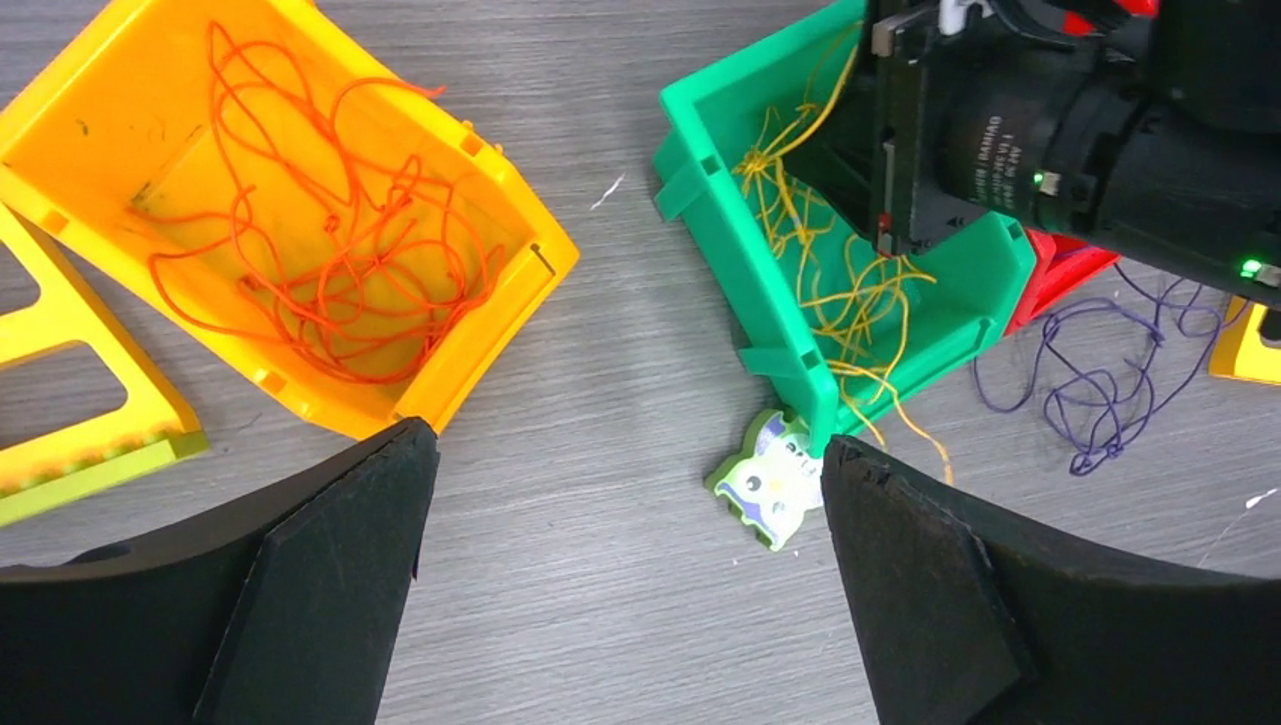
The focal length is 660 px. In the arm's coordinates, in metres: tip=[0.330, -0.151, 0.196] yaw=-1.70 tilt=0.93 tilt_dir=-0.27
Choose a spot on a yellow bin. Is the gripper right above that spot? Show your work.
Yellow bin: at (521, 227)
Where the gripper would land: (566, 415)
Error right in the image: about -0.024 m
Error up in the image: about 0.081 m
Image right, in the arm's axes = (cos(yaw), sin(yaw)) = (cos(-1.70), sin(-1.70)) = (-0.129, -0.992)
Image up, in the arm's axes = (-sin(yaw), cos(yaw)) = (0.992, -0.129)
Move = error right * image right + error up * image up = -0.024 * (-0.129, -0.992) + 0.081 * (0.992, -0.129) = (0.083, 0.013) m
Goal = tip + move = (0.330, -0.151) + (0.083, 0.013) = (0.413, -0.138) m
Distance to move = sqrt(0.083^2 + 0.013^2) = 0.084 m
Lined up (within 0.02 m)? 0.084 >= 0.02, so no
